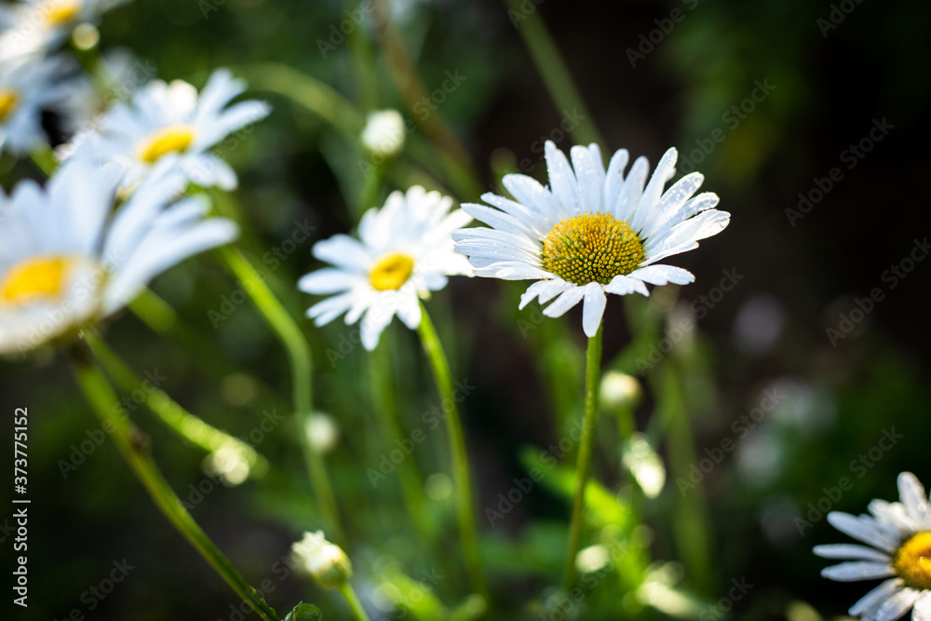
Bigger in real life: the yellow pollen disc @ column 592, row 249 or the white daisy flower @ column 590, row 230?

white daisy flower

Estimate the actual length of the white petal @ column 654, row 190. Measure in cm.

1.7

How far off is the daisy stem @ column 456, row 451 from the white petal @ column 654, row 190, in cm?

7.1

